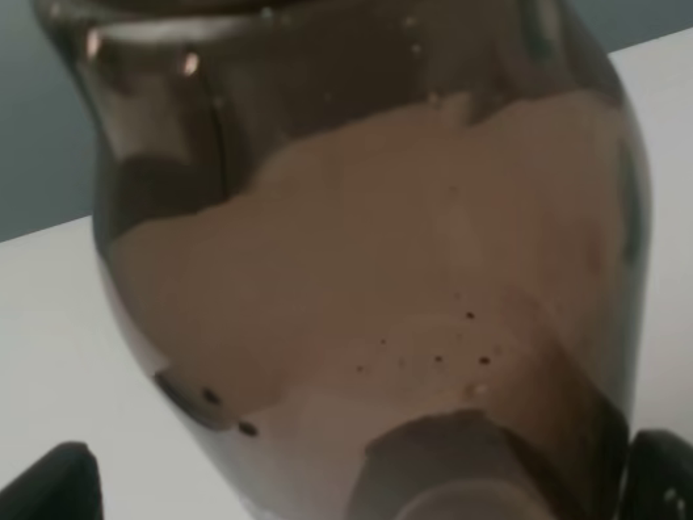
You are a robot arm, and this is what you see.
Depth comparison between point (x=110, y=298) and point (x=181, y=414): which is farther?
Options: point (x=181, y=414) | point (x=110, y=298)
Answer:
point (x=110, y=298)
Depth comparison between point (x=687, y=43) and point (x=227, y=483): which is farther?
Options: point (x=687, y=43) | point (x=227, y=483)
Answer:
point (x=687, y=43)
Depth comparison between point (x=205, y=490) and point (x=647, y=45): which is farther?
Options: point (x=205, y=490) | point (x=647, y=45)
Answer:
point (x=647, y=45)
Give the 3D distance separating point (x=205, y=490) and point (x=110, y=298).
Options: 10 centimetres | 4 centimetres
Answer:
10 centimetres
